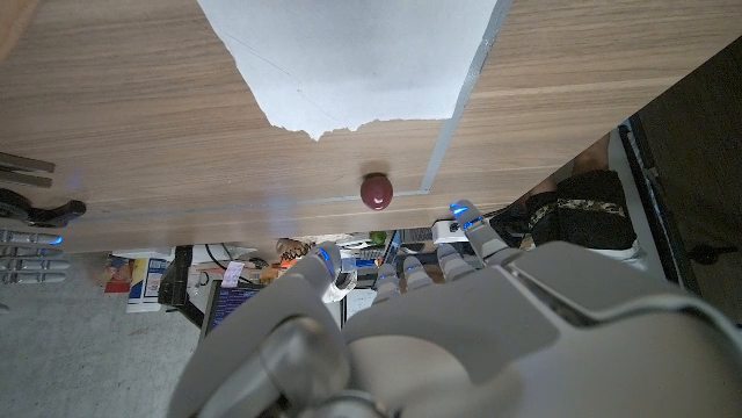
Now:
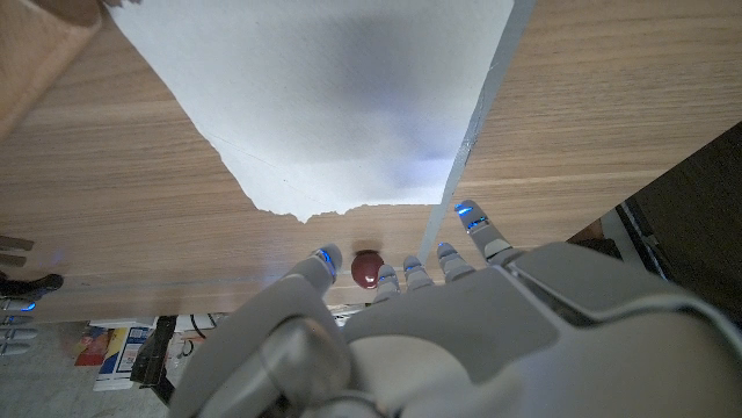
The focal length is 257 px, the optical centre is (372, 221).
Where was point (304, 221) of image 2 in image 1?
[316, 139]
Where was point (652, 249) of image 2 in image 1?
[650, 181]
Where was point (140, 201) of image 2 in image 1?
[156, 116]
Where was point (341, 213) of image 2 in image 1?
[353, 129]
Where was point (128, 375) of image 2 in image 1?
[155, 300]
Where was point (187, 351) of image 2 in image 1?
[203, 281]
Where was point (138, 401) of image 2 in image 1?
[166, 322]
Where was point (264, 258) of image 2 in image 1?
[276, 182]
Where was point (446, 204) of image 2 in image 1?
[457, 120]
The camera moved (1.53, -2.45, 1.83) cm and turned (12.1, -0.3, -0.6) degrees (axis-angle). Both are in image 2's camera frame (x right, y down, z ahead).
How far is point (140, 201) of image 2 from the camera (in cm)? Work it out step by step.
In image 1: (156, 116)
Lens distortion: small, but non-square pixels can throw off triangulation
Depth ≈ 25.7 cm
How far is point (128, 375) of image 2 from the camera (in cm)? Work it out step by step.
In image 1: (155, 300)
Lens distortion: small, but non-square pixels can throw off triangulation
Depth ≈ 94.9 cm
